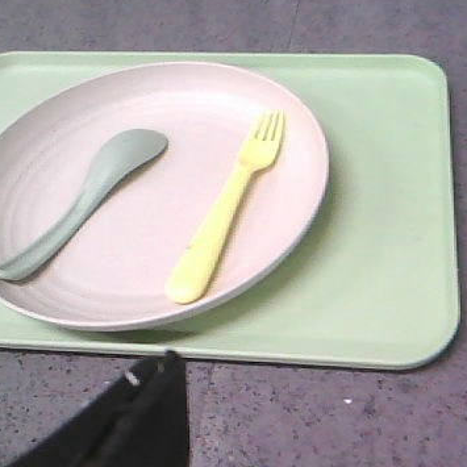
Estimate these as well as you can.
To crop the fork near (194,271) out of the photo while keeping the muted green-grey spoon-like utensil near (129,149), which edge should you trim from: bottom or top?
bottom

From the camera's point of view, which way should the gripper move to reach the fork near (194,271), right or left?
left

If the picture loses rows of pixels from its top, does the fork near (194,271) outlast the muted green-grey spoon-like utensil near (129,149)?
yes

